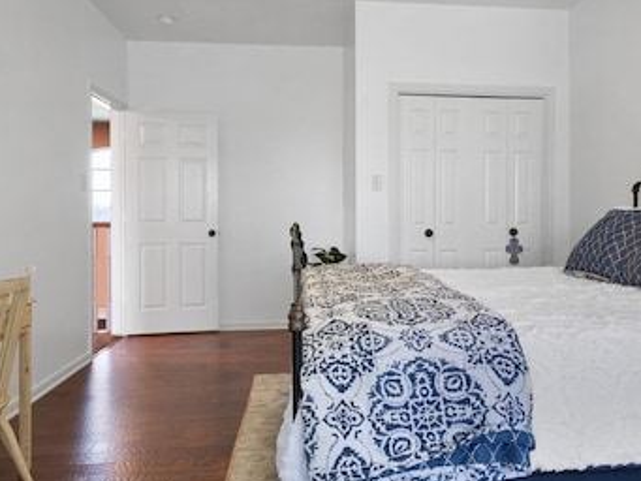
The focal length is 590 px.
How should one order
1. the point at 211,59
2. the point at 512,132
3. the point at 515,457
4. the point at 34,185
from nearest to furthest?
the point at 515,457
the point at 34,185
the point at 512,132
the point at 211,59

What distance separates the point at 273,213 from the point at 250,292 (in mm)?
782

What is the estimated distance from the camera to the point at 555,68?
443 cm

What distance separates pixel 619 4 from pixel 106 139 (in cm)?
660

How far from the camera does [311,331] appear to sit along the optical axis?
65.9 inches

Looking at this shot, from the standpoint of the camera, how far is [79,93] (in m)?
4.44

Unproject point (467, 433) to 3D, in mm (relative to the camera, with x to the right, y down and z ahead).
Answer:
(372, 480, 1485)

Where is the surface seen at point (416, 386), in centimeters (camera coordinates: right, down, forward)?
(24, 36, 149)

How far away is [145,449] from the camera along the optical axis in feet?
9.77

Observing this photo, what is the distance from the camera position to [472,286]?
2.47 meters

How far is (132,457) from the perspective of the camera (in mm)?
2903

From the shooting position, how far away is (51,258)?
158 inches

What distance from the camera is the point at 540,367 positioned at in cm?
154

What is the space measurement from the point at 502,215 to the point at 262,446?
2.63m

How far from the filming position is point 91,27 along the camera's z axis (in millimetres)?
4588

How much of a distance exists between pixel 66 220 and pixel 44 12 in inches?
53.3

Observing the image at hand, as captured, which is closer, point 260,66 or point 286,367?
point 286,367

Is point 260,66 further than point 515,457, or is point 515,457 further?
point 260,66

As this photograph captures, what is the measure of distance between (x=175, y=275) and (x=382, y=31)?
2.91 m

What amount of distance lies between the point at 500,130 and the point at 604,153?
2.78 feet

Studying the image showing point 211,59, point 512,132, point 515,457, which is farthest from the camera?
point 211,59

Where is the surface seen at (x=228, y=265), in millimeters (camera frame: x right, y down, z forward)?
(-847, 227, 5784)

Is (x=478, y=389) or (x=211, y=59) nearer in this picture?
(x=478, y=389)
